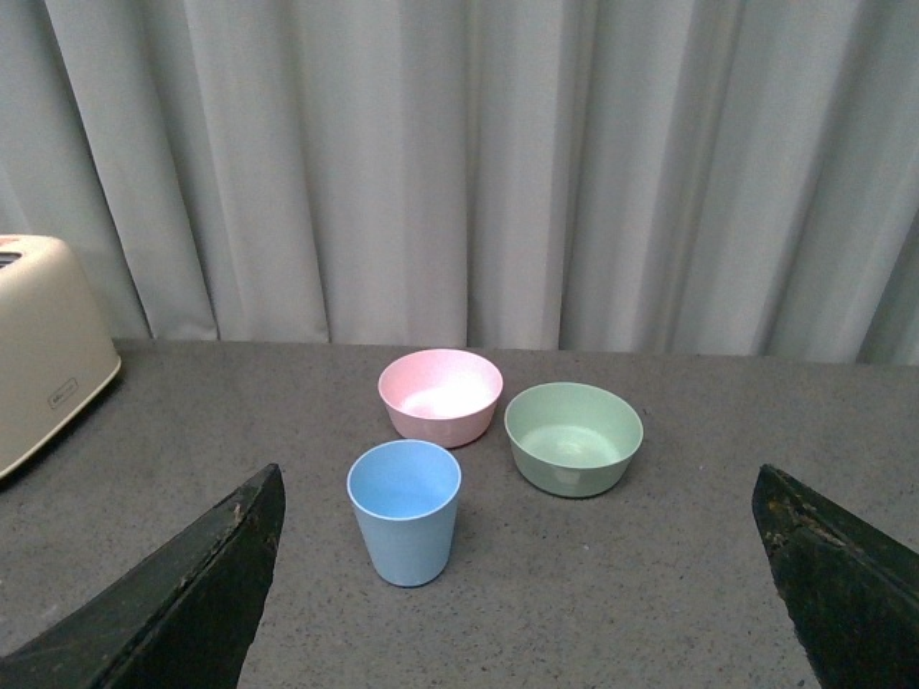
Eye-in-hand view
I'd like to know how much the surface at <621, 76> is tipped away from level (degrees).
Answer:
86 degrees
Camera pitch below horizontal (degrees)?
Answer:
30 degrees
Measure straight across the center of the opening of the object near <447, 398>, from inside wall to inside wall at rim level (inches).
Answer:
5 inches
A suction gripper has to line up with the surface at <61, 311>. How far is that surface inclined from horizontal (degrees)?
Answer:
89 degrees
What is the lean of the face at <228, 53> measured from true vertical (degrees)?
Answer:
6 degrees
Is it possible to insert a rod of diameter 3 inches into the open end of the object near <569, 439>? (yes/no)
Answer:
yes
